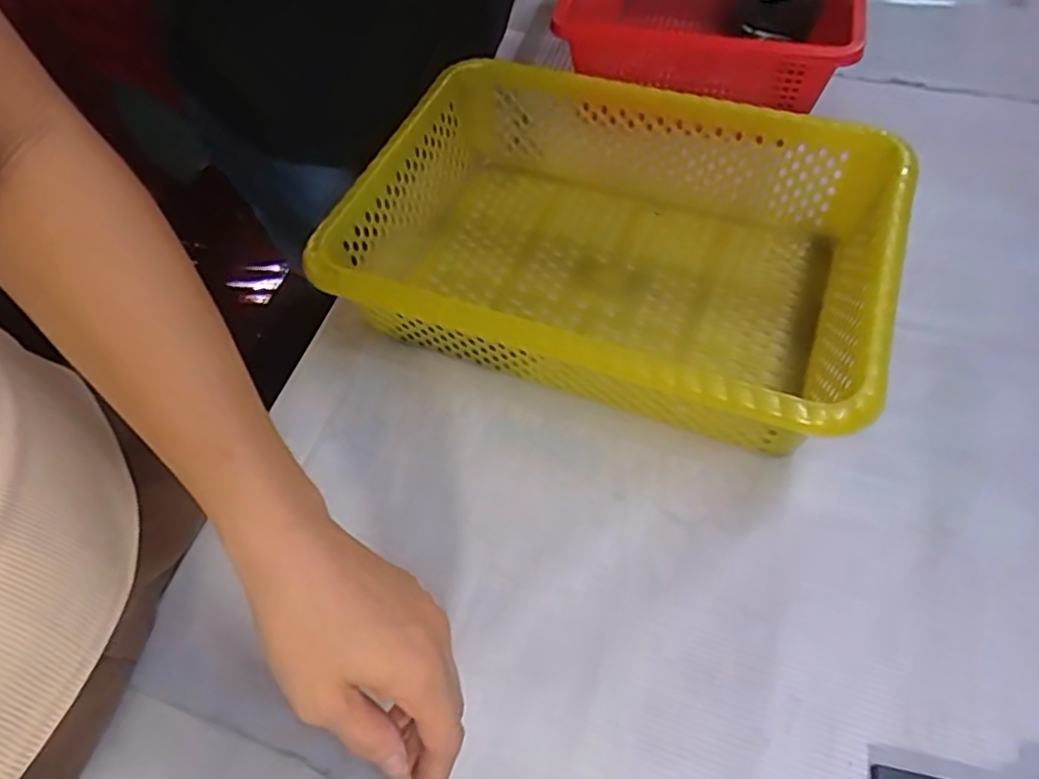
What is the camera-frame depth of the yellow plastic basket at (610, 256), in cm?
46.4
